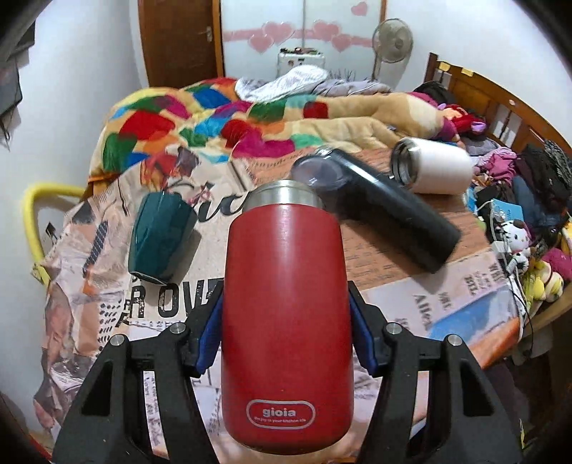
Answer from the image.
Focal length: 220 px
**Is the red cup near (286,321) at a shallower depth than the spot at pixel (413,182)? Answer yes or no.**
yes

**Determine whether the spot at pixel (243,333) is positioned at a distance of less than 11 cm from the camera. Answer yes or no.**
yes

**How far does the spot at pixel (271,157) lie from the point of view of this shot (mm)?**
around 490 mm

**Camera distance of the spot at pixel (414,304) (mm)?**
around 203 mm

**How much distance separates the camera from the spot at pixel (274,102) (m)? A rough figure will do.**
around 0.67 m

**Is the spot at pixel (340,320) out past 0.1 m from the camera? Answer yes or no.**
no

